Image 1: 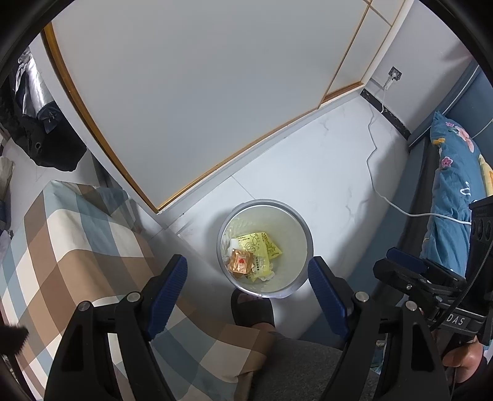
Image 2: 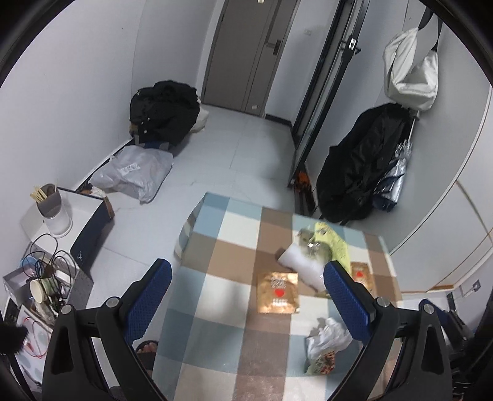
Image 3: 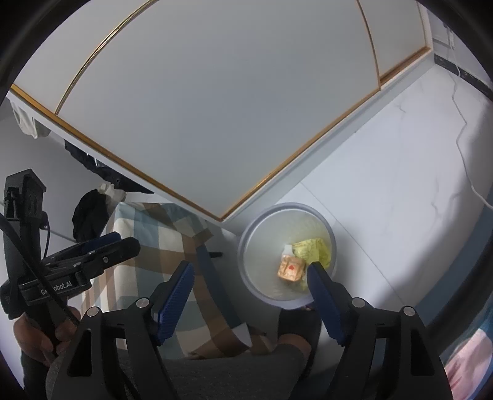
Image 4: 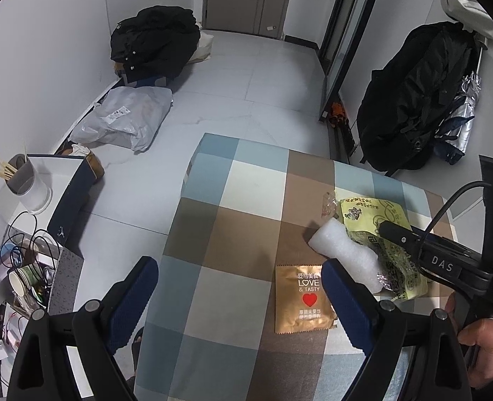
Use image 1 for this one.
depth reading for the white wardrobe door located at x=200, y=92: 27 cm.
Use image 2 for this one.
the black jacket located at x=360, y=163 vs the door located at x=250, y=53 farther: The door.
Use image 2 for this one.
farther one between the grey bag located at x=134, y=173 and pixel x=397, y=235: The grey bag located at x=134, y=173.
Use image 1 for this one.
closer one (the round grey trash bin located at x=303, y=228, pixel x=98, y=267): Pixel x=98, y=267.
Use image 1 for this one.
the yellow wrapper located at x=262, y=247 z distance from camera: 54 cm.
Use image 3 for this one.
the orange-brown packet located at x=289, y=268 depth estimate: 50 cm.
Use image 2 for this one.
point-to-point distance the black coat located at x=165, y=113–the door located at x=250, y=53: 166 cm.
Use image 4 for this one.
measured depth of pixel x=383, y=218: 21 cm.
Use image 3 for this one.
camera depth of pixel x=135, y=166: 35 cm.
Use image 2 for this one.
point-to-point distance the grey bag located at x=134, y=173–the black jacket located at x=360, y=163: 91 cm.
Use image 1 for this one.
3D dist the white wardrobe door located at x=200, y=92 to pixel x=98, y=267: 30 cm.
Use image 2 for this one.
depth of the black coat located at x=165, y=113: 86 cm.
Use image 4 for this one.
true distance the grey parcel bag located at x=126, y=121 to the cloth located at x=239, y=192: 69 cm.
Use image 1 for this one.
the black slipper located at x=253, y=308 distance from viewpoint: 47 cm.
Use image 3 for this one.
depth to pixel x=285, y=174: 59 cm.
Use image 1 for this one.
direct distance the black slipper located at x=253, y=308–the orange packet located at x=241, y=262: 14 cm.
